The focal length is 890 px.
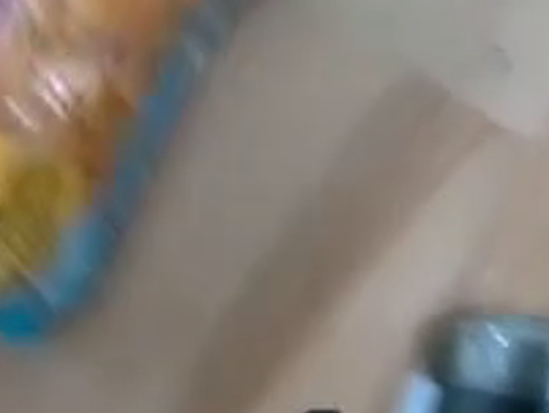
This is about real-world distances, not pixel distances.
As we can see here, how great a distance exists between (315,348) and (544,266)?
63 mm

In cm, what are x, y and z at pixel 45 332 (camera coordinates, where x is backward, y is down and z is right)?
(-23.2, 3.2, -5.5)

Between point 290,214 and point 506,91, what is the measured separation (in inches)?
2.64

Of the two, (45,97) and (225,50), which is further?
(225,50)

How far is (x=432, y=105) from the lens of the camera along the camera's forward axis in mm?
238

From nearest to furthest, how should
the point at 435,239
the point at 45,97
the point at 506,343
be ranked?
the point at 506,343
the point at 45,97
the point at 435,239

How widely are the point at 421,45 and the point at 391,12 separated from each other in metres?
0.012

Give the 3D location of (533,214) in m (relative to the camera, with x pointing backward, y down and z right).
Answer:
(-0.227, 0.002, 0.068)

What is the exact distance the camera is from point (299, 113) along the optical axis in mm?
241

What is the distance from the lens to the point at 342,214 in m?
0.232

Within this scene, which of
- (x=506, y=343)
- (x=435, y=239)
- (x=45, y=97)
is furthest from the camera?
(x=435, y=239)

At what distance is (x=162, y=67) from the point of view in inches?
8.63

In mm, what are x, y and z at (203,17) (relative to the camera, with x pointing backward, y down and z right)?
(-226, -45, -16)

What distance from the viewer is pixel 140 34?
0.209m

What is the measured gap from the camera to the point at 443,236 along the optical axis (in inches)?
8.97

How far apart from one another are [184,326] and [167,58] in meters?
0.065

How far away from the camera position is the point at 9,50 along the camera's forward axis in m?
0.200

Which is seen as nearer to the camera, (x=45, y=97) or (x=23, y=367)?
(x=45, y=97)

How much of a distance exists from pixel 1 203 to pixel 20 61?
0.097 feet

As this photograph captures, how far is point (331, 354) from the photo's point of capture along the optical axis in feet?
0.732

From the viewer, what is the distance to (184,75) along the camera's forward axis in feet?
0.758

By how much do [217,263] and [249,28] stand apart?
6.5cm

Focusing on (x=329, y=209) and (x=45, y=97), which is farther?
(x=329, y=209)
